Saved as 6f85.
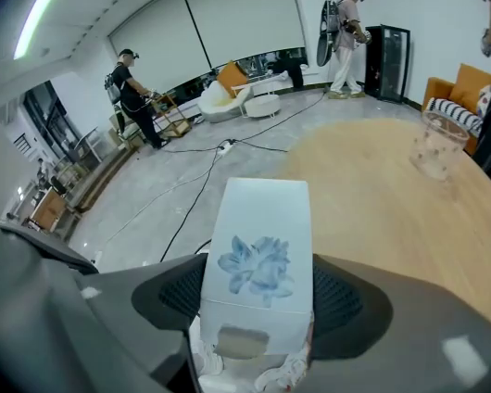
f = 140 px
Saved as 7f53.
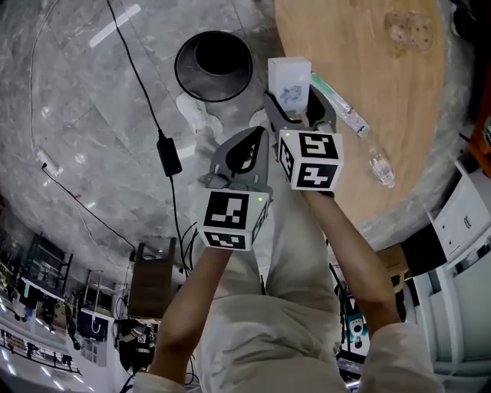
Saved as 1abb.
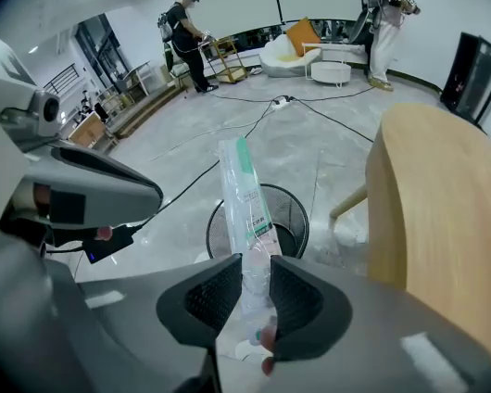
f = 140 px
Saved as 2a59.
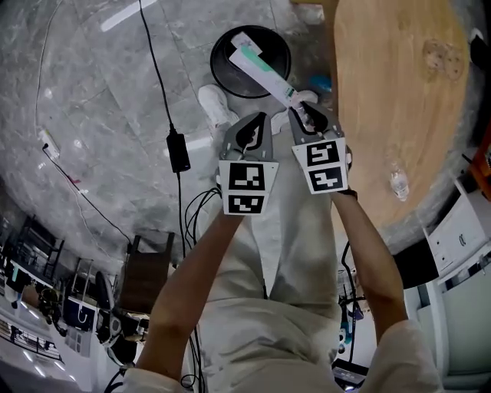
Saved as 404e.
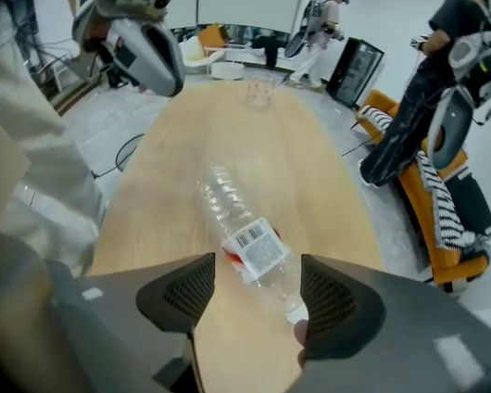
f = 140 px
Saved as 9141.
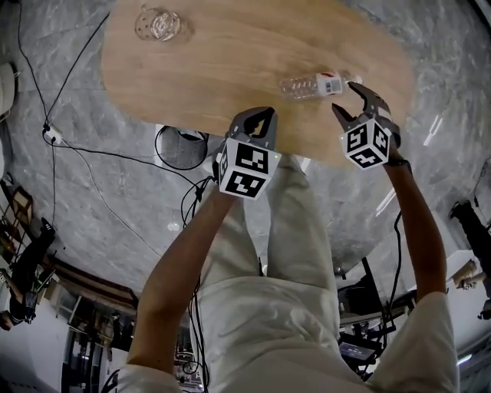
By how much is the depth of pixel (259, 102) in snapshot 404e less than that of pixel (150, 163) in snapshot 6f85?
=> 142.7 cm
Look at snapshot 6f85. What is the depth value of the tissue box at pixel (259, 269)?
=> approximately 7.7 cm
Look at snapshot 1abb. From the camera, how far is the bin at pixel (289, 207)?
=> approximately 35.0 cm
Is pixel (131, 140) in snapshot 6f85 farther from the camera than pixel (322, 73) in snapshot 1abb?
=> yes
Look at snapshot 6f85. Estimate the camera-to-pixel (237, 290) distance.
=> approximately 7.3 cm
